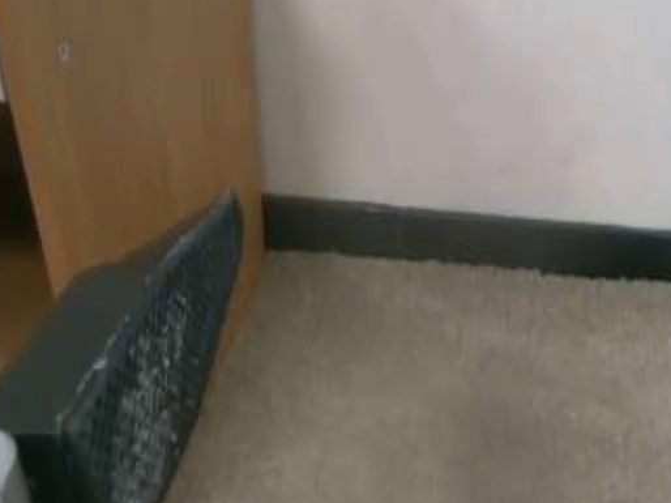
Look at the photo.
Operator: how far is it the spot at (260, 484) to the spot at (272, 259)
(in centimeters)
Robot: About 24.4 centimetres.
Operator: how far is it the spot at (73, 150) to the spot at (248, 88)
(in centimeters)
Robot: About 28.9 centimetres.
Operator: how far is it the spot at (615, 210) to the spot at (474, 113)
(in centimeters)
Robot: About 18.7 centimetres.
Operator: Find the depth of the spot at (526, 306). (in centimeters)
Robot: About 68.4 centimetres.
Operator: i need the depth for the spot at (73, 150)
(in centimeters)
Robot: About 39.8 centimetres.
